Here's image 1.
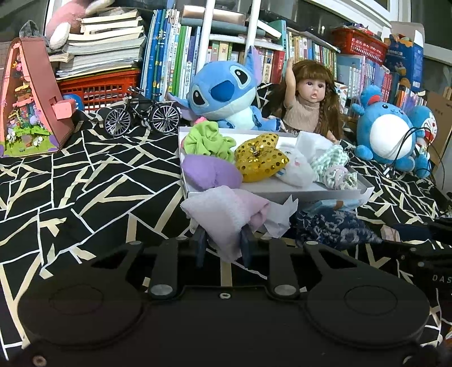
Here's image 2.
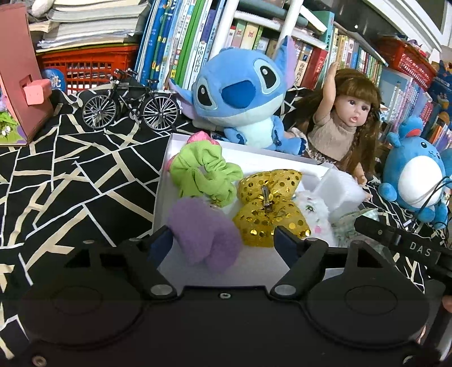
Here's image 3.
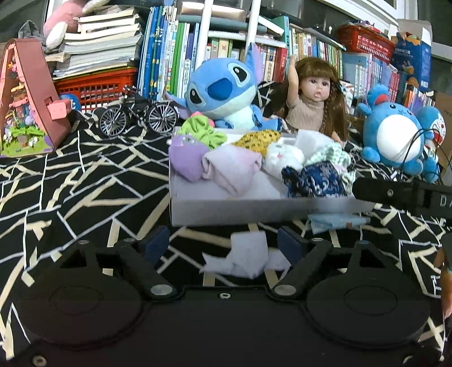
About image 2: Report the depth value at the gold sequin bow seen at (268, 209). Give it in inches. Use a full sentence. From where the picture was taken, the gold sequin bow seen at (268, 209) is about 8 inches away.
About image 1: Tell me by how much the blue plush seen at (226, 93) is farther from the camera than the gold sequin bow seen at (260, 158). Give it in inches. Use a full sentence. Relative to the gold sequin bow seen at (260, 158), the blue plush seen at (226, 93) is further back by 4 inches.
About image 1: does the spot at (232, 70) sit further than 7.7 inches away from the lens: Yes.
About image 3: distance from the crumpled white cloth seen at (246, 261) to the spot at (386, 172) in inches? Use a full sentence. The direct distance between the crumpled white cloth seen at (246, 261) and the spot at (386, 172) works out to 18 inches.
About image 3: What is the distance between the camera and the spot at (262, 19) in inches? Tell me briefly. The camera depth at the spot at (262, 19) is 16 inches.
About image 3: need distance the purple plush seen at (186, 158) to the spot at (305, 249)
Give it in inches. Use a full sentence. Going straight from the purple plush seen at (186, 158) to the spot at (305, 249) covers 8 inches.
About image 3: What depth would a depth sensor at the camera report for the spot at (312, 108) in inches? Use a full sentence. Relative to the camera, the spot at (312, 108) sits at a depth of 17 inches.
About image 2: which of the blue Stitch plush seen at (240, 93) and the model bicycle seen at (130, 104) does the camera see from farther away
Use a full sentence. Between the blue Stitch plush seen at (240, 93) and the model bicycle seen at (130, 104), the object deeper in the scene is the model bicycle.
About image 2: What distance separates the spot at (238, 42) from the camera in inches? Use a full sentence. From the lens, the spot at (238, 42) is about 14 inches away.
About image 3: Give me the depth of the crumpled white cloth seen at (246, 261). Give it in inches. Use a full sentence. Seen from the camera, the crumpled white cloth seen at (246, 261) lies at a depth of 7 inches.
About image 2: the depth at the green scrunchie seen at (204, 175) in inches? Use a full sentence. The camera is separated from the green scrunchie seen at (204, 175) by 9 inches.
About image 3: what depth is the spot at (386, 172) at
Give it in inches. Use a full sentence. The distance between the lens and the spot at (386, 172) is 16 inches.
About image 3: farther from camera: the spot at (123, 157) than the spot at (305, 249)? Yes.
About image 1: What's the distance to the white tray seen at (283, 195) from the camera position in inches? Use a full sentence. Along the camera's viewing axis, the white tray seen at (283, 195) is 9 inches out.
